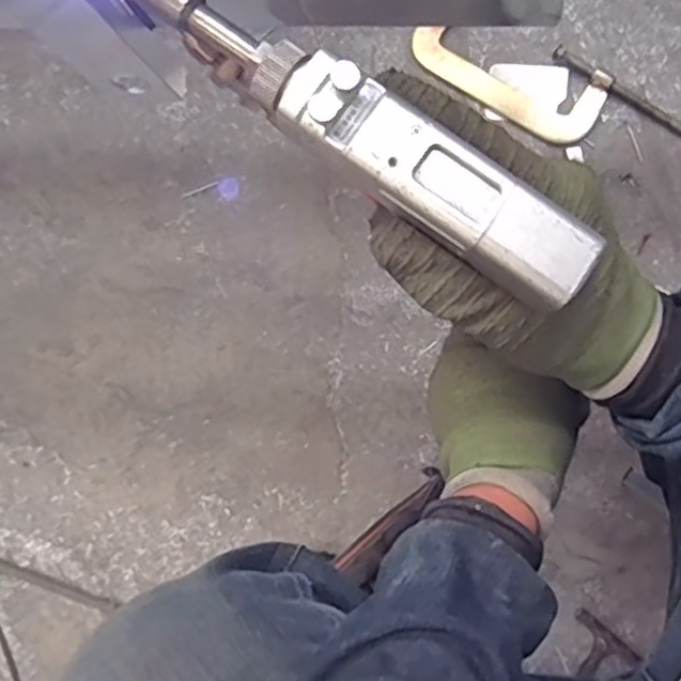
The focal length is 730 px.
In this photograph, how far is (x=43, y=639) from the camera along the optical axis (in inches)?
34.42

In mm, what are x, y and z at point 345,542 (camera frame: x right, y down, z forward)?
(10, 217, 812)

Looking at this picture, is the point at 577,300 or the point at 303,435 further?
the point at 303,435

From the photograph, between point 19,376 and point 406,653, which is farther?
point 19,376

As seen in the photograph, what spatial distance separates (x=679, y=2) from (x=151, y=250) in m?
0.694

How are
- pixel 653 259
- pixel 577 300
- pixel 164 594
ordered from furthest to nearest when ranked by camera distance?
pixel 653 259 → pixel 164 594 → pixel 577 300

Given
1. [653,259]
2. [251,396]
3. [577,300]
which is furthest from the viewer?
[251,396]

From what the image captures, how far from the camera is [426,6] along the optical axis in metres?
0.315

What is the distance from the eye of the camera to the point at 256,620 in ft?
1.222

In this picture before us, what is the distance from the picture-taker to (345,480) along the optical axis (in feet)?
2.692

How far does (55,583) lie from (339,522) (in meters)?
0.324

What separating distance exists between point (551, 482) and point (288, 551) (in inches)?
6.68

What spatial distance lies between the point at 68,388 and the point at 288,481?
0.926ft

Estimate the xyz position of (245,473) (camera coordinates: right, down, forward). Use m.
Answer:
(-0.101, 0.145, 0.847)

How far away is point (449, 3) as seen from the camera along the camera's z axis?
0.310 meters

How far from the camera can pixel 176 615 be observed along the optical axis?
36.6 centimetres

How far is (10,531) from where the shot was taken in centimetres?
89.9

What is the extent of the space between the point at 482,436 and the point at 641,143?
1.806ft

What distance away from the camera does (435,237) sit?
291 mm

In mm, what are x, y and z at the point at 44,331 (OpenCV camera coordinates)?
(-342, -13, 915)

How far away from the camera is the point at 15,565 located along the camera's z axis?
0.891 m

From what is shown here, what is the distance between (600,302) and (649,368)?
0.044m

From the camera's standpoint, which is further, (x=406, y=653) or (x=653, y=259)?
(x=653, y=259)
